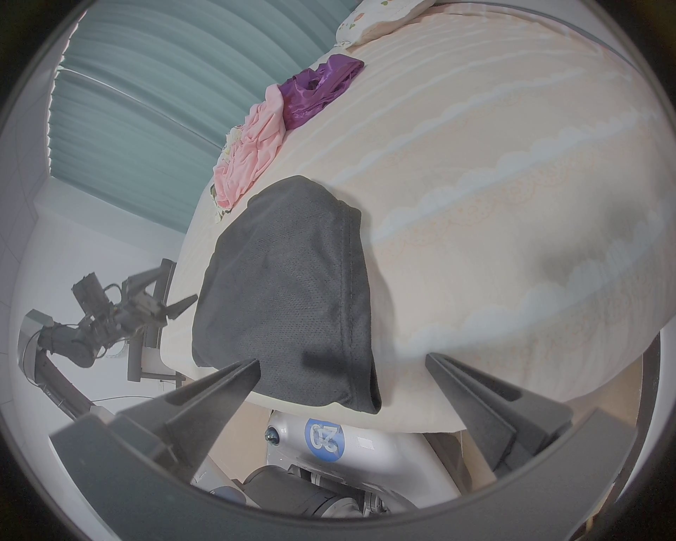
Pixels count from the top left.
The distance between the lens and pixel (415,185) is 4.5 inches.
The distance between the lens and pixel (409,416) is 3.3 inches.
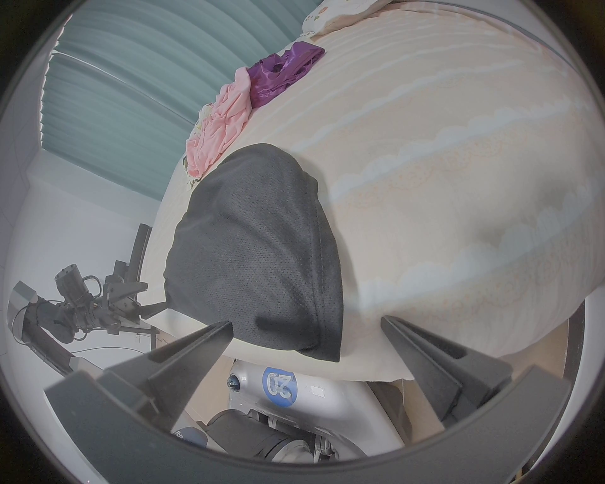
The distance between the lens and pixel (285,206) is 4.4 inches.
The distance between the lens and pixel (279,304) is 3.8 inches.
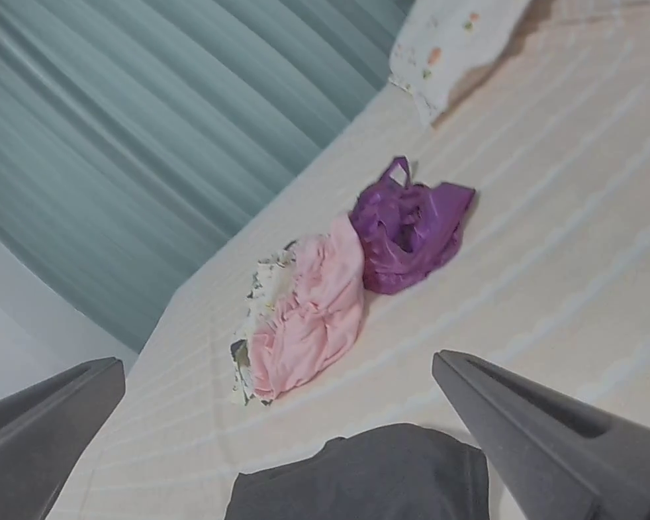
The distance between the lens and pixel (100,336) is 99.6 inches.
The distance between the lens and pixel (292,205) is 46.4 inches.
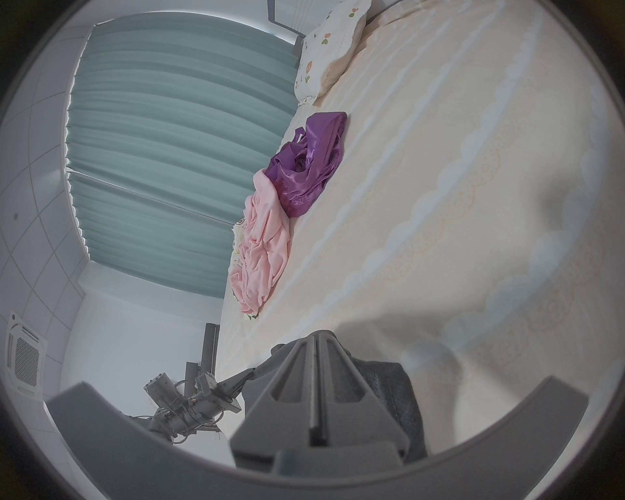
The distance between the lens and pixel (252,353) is 13.2 inches.
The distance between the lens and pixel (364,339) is 4.6 inches.
